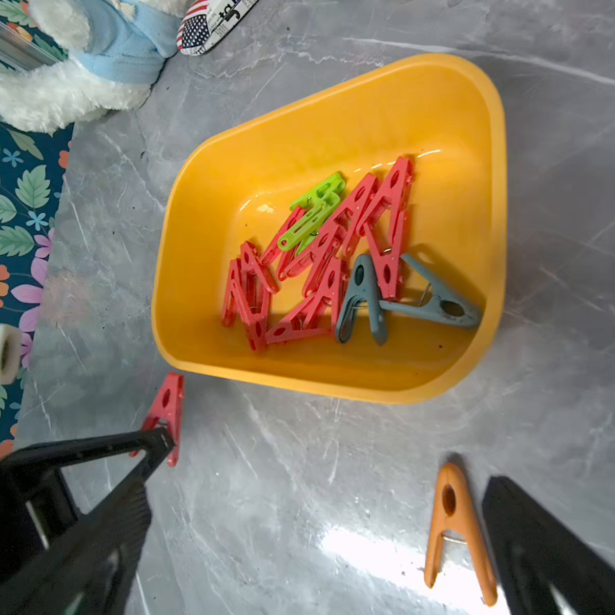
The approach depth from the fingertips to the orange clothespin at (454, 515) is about 0.05 m.
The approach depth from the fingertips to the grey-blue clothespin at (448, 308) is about 0.12 m.
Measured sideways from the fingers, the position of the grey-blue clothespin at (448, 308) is 0.08 m to the right.
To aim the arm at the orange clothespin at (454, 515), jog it 0.08 m to the right and 0.08 m down.
